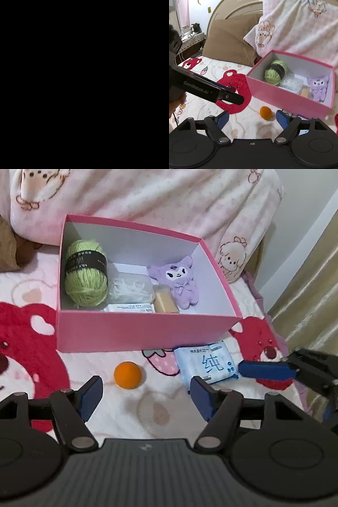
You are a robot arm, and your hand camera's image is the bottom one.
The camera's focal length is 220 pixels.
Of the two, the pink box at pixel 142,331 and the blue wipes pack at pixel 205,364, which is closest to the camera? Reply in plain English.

Looks like the pink box.

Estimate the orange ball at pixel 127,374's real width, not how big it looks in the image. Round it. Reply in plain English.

4 cm or so.

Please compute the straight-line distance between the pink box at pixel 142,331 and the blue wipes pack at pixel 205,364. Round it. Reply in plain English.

They're about 15 cm apart.

